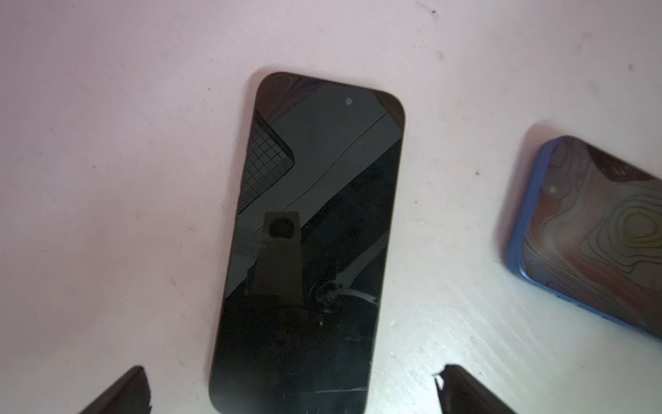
The camera sees the surface at (299,146) at a depth of 0.143 metres.
The camera is separated from the surface at (43,250) by 0.120 metres.
The vector from the surface at (43,250) to the surface at (359,111) has a length of 0.158 metres.
The z-distance from the camera to the surface at (359,111) is 0.150 metres.
